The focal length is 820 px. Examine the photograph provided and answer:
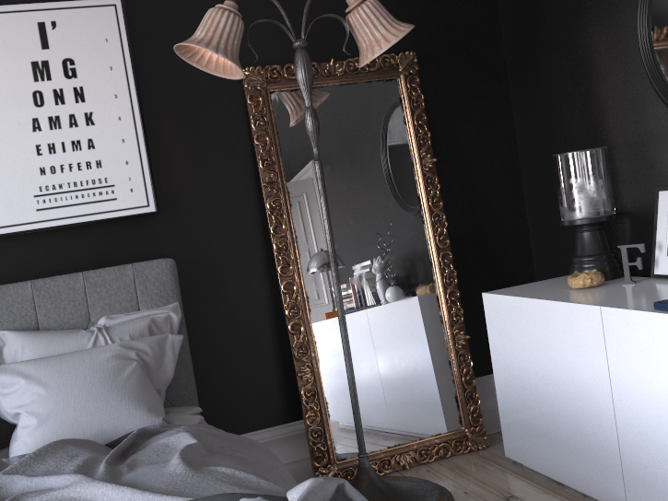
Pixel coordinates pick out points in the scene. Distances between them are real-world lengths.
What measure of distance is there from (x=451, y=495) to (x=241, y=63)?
7.77 feet

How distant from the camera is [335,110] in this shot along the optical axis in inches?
171

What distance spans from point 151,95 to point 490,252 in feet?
6.80

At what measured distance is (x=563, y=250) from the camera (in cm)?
449

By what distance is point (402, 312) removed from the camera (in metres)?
4.36

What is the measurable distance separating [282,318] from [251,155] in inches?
34.1

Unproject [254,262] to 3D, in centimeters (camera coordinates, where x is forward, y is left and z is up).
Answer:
(424, 41, -6)

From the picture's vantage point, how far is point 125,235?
403 centimetres

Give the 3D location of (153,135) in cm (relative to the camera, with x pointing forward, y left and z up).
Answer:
(407, 90, 57)

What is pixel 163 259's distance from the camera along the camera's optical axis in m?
3.96

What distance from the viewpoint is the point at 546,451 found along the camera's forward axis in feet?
12.3

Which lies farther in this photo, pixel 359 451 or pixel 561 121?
pixel 561 121

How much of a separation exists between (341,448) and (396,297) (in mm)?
838

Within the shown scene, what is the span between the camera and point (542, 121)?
4.48m

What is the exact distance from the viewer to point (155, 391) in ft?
11.3

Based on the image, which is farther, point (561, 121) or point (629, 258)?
point (561, 121)

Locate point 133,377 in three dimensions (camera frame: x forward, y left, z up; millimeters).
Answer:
(3372, 831, -524)

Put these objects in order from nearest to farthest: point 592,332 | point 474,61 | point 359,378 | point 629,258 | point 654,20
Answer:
point 592,332 → point 654,20 → point 629,258 → point 359,378 → point 474,61

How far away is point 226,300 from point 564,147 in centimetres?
195

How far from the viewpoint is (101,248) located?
399cm

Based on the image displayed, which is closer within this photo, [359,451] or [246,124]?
[359,451]

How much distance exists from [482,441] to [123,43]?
277 centimetres

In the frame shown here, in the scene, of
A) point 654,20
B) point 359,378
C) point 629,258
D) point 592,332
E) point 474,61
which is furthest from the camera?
point 474,61
